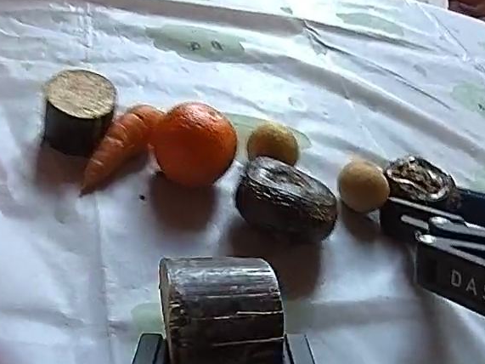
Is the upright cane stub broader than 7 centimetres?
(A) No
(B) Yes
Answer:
(A)
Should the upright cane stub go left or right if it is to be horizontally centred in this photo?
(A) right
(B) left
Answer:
(A)
